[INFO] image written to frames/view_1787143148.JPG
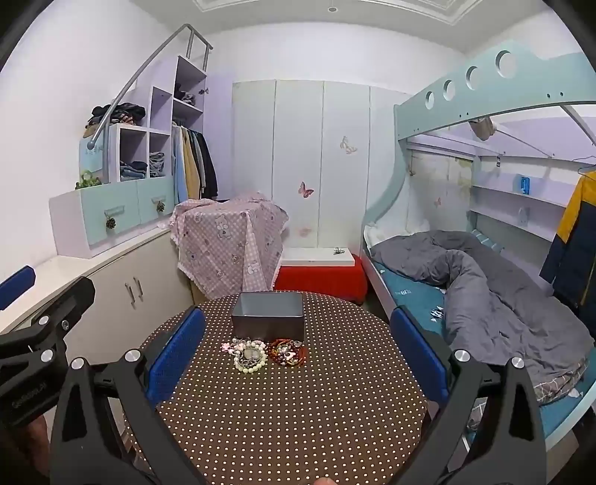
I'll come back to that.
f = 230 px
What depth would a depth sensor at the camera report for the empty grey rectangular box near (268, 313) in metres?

Seen from the camera, the empty grey rectangular box near (268, 313) lies at a depth of 0.43m.

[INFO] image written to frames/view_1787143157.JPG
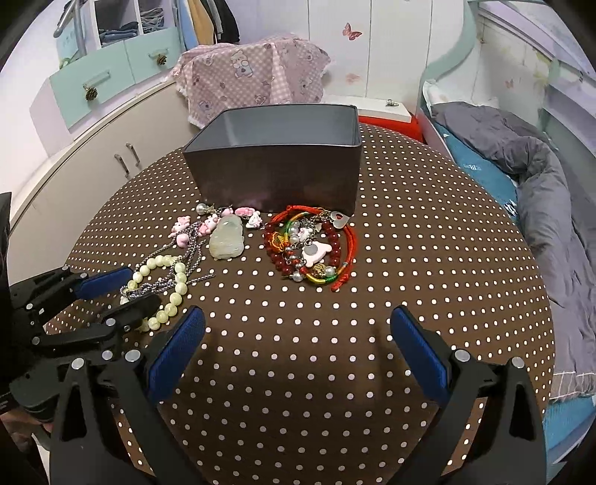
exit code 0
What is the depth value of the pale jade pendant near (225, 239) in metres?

The depth of the pale jade pendant near (225, 239) is 0.18m.

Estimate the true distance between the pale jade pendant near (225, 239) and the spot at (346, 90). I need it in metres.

The spot at (346, 90) lies at a distance from the pale jade pendant near (225, 239) of about 1.61m.

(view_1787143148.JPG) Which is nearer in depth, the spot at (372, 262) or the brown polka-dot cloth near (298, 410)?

Between the spot at (372, 262) and the brown polka-dot cloth near (298, 410), the one closer to the camera is the brown polka-dot cloth near (298, 410).

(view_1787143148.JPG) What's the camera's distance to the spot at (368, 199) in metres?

Along the camera's viewing axis, the spot at (368, 199) is 1.85m out.

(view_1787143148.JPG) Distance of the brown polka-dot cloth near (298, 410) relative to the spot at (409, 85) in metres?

The actual distance between the spot at (409, 85) and the brown polka-dot cloth near (298, 410) is close to 2.30m.

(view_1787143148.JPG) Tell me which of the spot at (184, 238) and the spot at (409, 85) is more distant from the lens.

Checking the spot at (184, 238) against the spot at (409, 85), the farther from the camera turns out to be the spot at (409, 85).

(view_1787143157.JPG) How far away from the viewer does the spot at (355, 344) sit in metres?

The camera sees the spot at (355, 344) at a depth of 0.13m.

